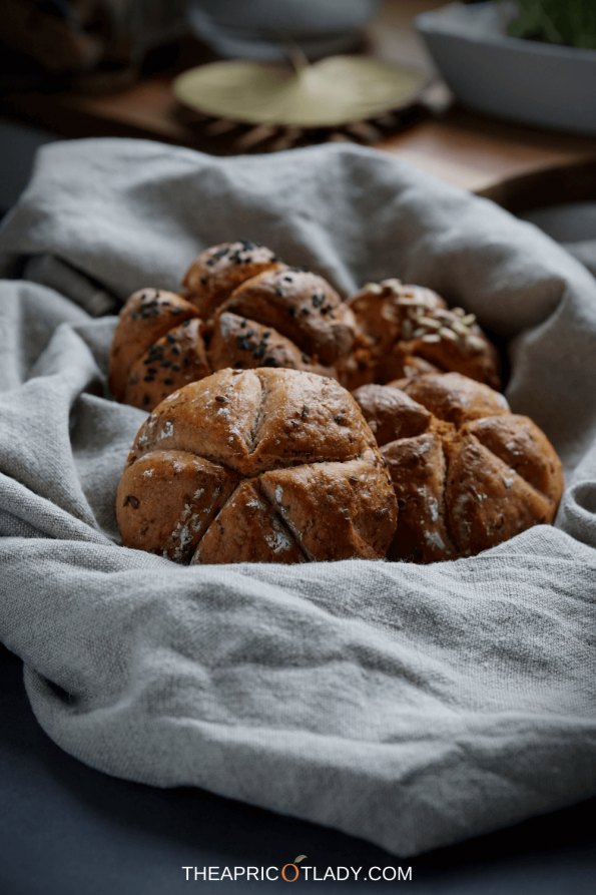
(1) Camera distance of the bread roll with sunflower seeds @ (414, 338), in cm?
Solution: 57.1
